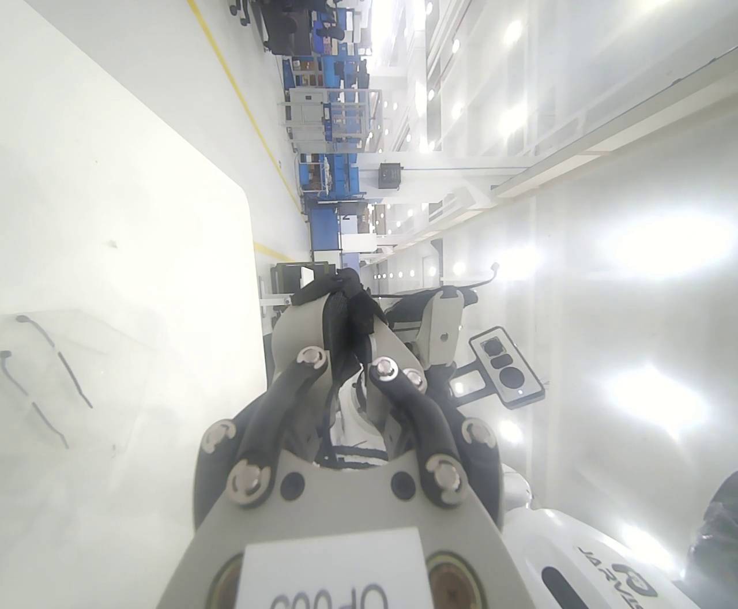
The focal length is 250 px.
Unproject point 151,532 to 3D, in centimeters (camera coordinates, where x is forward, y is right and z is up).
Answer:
(29.8, -23.6, -26.6)

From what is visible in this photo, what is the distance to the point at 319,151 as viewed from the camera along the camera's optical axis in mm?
5351

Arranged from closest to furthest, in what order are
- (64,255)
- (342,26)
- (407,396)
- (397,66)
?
(407,396) < (64,255) < (342,26) < (397,66)

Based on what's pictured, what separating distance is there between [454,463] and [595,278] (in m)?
4.847

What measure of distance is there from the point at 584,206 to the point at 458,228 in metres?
2.655

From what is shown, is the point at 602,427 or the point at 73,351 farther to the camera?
the point at 602,427

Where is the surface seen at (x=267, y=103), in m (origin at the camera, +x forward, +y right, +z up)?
(3.675, -1.244, 2.841)

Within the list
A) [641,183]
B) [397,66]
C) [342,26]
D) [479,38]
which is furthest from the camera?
[397,66]

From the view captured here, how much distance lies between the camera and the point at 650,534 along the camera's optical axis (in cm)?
306.3

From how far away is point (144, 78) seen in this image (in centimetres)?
134.3

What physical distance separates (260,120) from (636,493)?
6.620 metres

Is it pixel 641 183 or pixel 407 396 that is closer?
pixel 407 396

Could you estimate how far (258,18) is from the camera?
129.16 inches

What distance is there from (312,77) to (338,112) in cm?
71.4

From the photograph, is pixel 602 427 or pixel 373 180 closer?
pixel 602 427

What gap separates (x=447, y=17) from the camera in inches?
189.31

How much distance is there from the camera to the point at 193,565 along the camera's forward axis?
51 mm

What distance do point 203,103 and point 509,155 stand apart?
492.4 cm

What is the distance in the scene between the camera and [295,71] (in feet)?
15.198

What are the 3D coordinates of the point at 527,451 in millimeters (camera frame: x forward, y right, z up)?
(4440, 2985, -2576)

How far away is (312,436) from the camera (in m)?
0.090

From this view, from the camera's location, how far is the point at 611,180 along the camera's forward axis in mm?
3392

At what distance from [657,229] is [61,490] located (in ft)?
15.762
